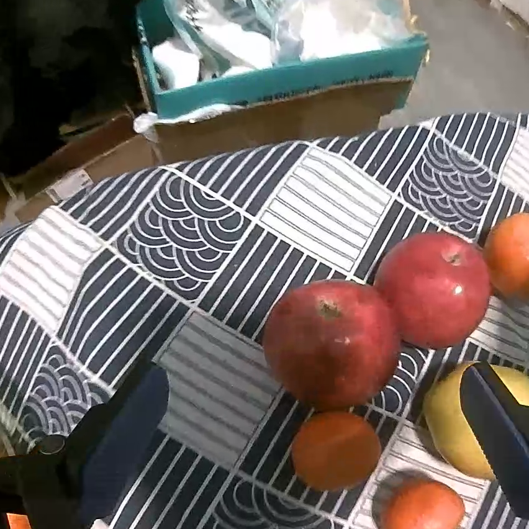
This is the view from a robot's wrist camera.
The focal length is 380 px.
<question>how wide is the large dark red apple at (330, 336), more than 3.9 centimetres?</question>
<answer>yes</answer>
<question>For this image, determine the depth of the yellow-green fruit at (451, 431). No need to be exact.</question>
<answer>~18 centimetres</answer>
